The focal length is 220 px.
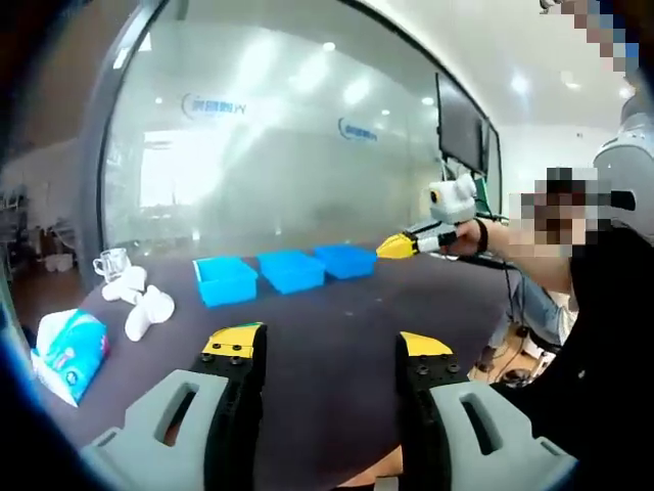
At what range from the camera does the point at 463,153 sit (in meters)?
0.814

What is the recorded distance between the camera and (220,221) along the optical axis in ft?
2.133

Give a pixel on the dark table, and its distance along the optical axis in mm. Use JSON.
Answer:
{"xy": [337, 338], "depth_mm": 289}

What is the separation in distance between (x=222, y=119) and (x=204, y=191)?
25.4 centimetres

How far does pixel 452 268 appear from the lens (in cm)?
61.7

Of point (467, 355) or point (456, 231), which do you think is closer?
point (467, 355)

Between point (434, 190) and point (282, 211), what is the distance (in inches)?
22.72

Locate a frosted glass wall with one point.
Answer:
(286, 133)

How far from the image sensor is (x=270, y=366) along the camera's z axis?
0.717 feet

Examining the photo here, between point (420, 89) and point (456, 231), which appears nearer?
point (456, 231)

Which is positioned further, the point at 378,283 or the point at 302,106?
the point at 302,106

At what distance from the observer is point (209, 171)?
59.9cm

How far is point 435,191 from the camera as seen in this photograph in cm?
31.7

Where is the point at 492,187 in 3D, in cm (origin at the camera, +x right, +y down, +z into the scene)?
(236.7, -74.3, 253.8)

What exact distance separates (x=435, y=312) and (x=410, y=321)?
64mm

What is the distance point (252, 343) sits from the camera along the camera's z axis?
0.081 m

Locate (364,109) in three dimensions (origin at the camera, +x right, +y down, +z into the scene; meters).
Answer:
(0.151, -0.620, 0.918)

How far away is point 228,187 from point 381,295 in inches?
22.48

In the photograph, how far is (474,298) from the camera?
1.291 ft
